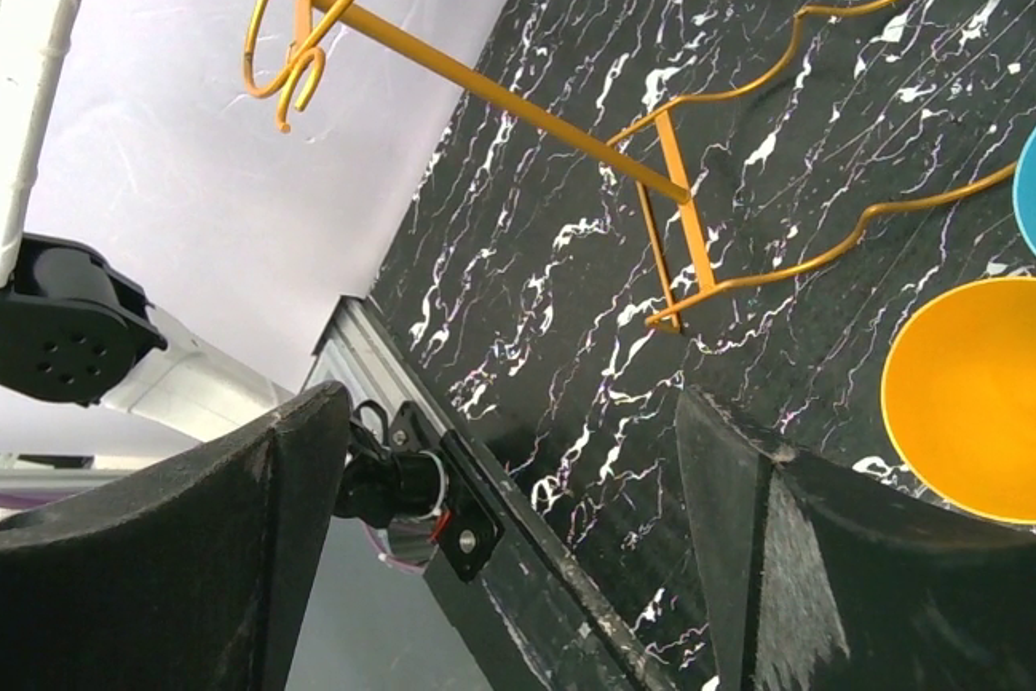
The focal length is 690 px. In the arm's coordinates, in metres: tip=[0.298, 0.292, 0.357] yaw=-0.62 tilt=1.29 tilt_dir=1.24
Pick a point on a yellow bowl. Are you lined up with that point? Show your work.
Yellow bowl: at (1030, 402)
Where the gripper would land if lowered straight down: (952, 472)
Offset right in the picture ≈ 0.055 m
Offset up in the picture ≈ 0.022 m
Picture right, in the arm's axes = (cos(yaw), sin(yaw)) = (cos(-0.62), sin(-0.62)) = (0.814, -0.581)
Picture up, in the arm's axes = (-sin(yaw), cos(yaw)) = (0.581, 0.814)
Move = offset right × picture right + offset up × picture up = 0.055 × (0.814, -0.581) + 0.022 × (0.581, 0.814) = (0.058, -0.014) m
New position = tip + move = (0.298, 0.292) + (0.058, -0.014) = (0.356, 0.278) m
Distance to move = √(0.058² + (-0.014)²) = 0.060 m
Lined up (within 0.02 m)? 0.060 ≥ 0.02, so no
